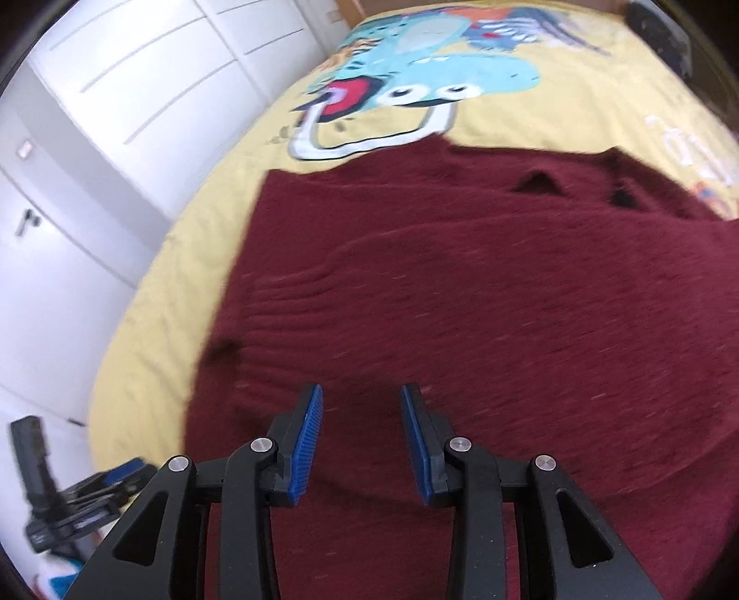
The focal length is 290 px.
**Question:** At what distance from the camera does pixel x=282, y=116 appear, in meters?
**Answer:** 0.504 meters

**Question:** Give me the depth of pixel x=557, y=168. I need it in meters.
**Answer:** 0.157 meters

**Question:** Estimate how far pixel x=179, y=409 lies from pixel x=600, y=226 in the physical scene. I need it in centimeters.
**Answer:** 35.4 centimeters

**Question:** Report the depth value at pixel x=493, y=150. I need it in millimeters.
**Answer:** 192 millimeters

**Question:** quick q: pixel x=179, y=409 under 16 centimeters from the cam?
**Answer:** no

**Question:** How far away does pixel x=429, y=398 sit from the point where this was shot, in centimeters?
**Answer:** 12.1 centimeters

